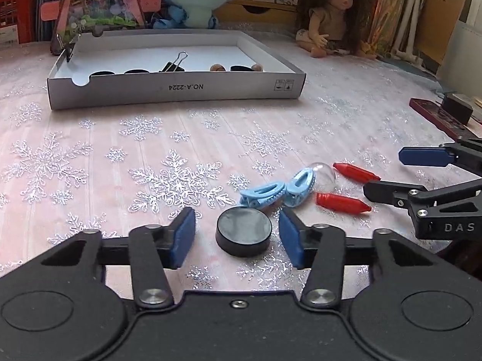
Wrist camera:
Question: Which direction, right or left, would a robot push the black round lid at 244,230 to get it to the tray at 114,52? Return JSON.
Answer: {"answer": "left"}

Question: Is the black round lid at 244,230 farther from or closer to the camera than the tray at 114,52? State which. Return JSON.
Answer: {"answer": "closer"}

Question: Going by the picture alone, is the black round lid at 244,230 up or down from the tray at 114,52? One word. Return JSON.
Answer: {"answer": "down"}

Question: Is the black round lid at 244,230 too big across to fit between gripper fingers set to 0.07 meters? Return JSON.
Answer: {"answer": false}

